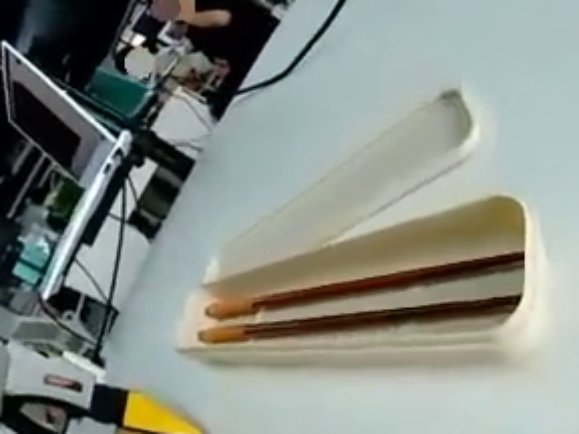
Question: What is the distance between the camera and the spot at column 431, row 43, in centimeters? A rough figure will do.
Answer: 28 cm

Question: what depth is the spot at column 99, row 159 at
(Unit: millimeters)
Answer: 627 mm

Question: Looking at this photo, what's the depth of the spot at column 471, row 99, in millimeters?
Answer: 209 mm

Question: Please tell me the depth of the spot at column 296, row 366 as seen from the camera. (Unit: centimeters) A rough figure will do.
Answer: 20 cm

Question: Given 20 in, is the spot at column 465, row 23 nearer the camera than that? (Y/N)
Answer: Y

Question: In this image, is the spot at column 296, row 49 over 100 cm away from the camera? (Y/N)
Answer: N

